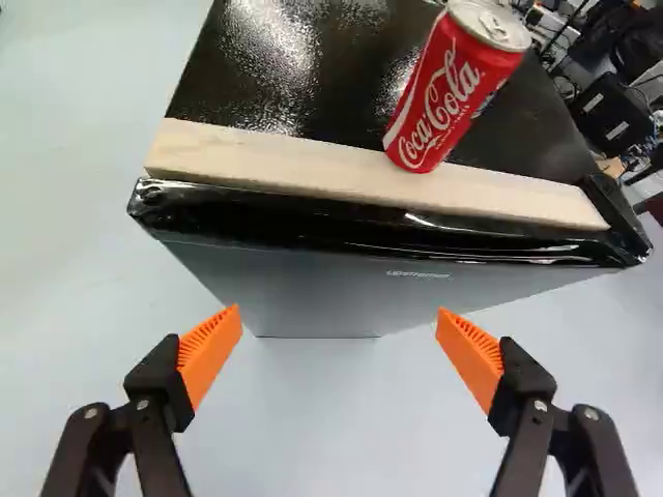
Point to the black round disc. This photo doesn't show any black round disc.
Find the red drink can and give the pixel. column 447, row 92
